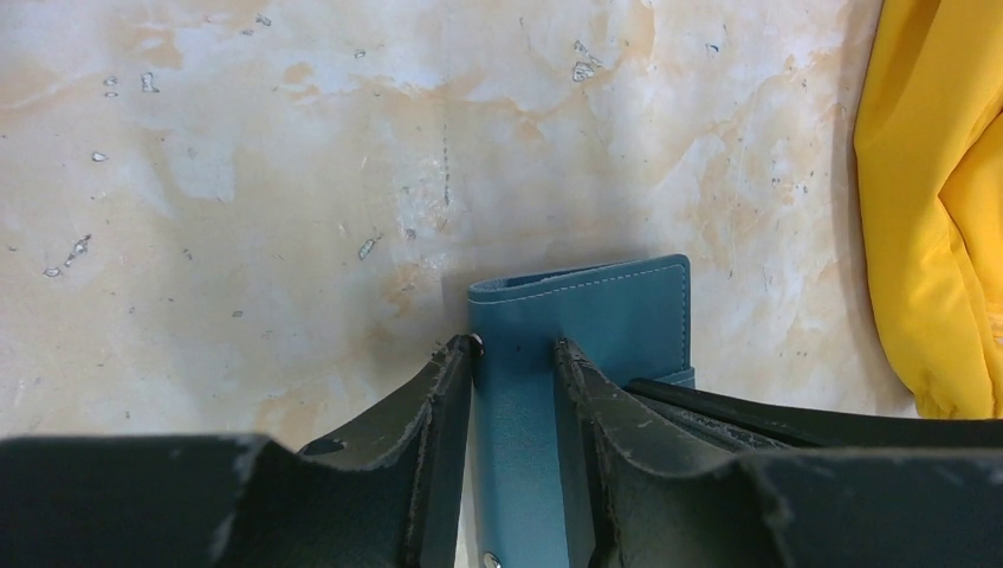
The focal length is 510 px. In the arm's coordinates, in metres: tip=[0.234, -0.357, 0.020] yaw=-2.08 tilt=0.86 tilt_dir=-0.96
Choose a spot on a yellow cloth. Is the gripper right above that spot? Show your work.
Yellow cloth: pixel (927, 139)
Going straight down, the gripper lands at: (509, 350)
Error right in the image: about 0.173 m
Error up in the image: about 0.069 m
Image right, in the arm's axes = (cos(yaw), sin(yaw)) = (cos(-2.08), sin(-2.08)) = (-0.487, -0.873)
Image up, in the arm's axes = (-sin(yaw), cos(yaw)) = (0.873, -0.487)
Move = error right * image right + error up * image up = 0.173 * (-0.487, -0.873) + 0.069 * (0.873, -0.487) = (-0.024, -0.185) m
Target = tip + move = (0.234, -0.357) + (-0.024, -0.185) = (0.210, -0.542) m
Length of the move = sqrt((-0.024)^2 + (-0.185)^2) = 0.187 m
Lined up (within 0.02 m)? 0.187 >= 0.02, so no
